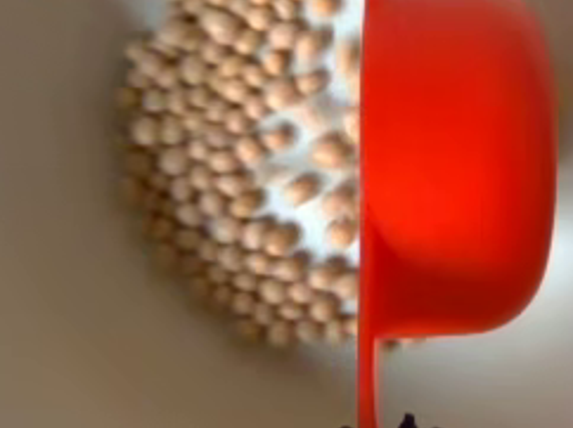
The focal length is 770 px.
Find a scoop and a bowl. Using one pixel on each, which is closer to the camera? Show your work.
Scoop: pixel (455, 91), depth ≈ 10.6 cm
Bowl: pixel (150, 426), depth ≈ 16.7 cm
Depths: 10.6 < 16.7
Closer: scoop
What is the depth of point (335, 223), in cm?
19.3
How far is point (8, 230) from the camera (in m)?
0.169
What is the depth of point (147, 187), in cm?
19.7
